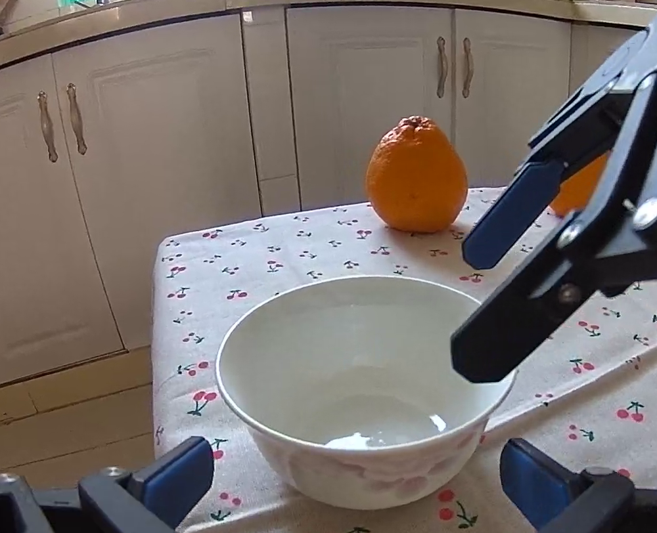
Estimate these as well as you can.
Which of the white bowl at column 364, row 384 or the orange at column 416, row 175 is the shorter distance from the camera?
The white bowl.

Is the camera closer to the cherry-print worktop at column 627, row 384 than to pixel column 355, row 172? Yes or no?
yes

Looking at this photo, what's the depth of pixel column 57, row 210?
Roughly 0.889 meters from the viewpoint.

I want the one farther from the camera, pixel column 210, row 127 or pixel column 410, row 409.
Pixel column 210, row 127 is further away.

How far back from the lens is pixel column 624, row 388?
That's 0.216 meters.

